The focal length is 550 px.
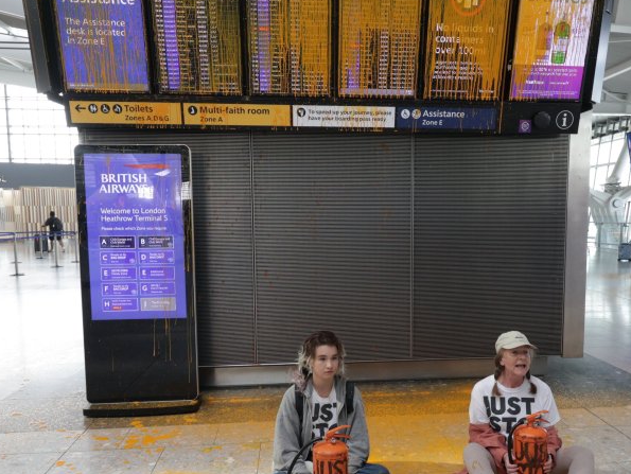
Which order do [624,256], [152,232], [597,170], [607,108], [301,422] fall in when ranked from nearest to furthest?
[301,422] < [152,232] < [624,256] < [607,108] < [597,170]

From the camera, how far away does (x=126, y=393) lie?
5420 mm

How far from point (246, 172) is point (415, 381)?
120 inches

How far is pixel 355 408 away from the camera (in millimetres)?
3427

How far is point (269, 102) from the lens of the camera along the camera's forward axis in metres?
5.61

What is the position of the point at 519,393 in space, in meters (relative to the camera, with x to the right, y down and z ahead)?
(1.33, 1.02, 3.47)

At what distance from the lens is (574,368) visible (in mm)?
6586

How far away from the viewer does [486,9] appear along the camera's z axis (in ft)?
17.8

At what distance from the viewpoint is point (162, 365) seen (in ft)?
17.8

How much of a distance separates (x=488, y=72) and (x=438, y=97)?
1.91 feet

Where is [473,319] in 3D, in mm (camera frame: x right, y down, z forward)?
(1817, 949, 6138)

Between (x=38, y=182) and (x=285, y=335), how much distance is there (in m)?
36.9

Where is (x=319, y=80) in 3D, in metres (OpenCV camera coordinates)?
(0.05, -1.59, 5.58)

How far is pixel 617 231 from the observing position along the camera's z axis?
2404cm

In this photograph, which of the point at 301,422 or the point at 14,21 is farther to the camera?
the point at 14,21

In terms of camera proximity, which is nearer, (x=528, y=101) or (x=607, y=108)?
(x=528, y=101)

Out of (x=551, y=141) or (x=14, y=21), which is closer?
(x=551, y=141)

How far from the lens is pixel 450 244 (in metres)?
6.12

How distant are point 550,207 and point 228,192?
11.9 feet

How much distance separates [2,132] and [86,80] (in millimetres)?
42959

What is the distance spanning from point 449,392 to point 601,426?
1556 millimetres

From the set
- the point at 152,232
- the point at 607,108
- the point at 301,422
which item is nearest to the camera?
the point at 301,422

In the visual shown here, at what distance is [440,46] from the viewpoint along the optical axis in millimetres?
5532
